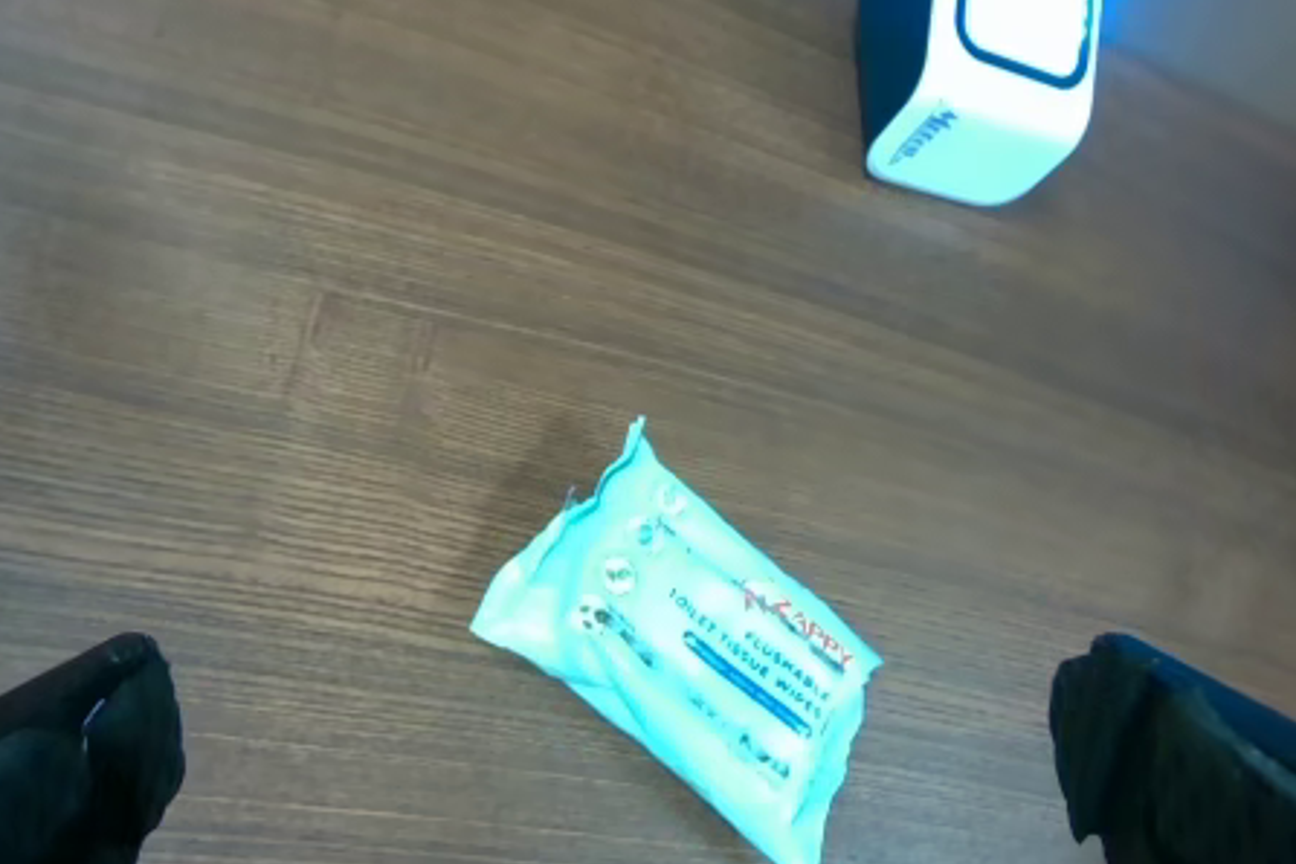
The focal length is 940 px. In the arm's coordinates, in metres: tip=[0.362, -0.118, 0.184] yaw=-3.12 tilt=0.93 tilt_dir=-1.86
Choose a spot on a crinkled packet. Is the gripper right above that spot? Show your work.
Crinkled packet: at (639, 598)
Where the gripper would land: (351, 732)
Offset right in the picture ≈ 0.075 m
Offset up in the picture ≈ 0.038 m
Picture right, in the arm's axes = (cos(yaw), sin(yaw)) = (cos(-3.12), sin(-3.12)) = (-1.000, -0.022)
Picture up, in the arm's axes = (-sin(yaw), cos(yaw)) = (0.022, -1.000)
Move = offset right × picture right + offset up × picture up = 0.075 × (-1.000, -0.022) + 0.038 × (0.022, -1.000) = (-0.074, -0.040) m
New position = tip + move = (0.362, -0.118) + (-0.074, -0.040) = (0.288, -0.158) m
Distance to move = √((-0.074)² + (-0.040)²) = 0.084 m
Lined up (within 0.02 m)? 0.084 ≥ 0.02, so no
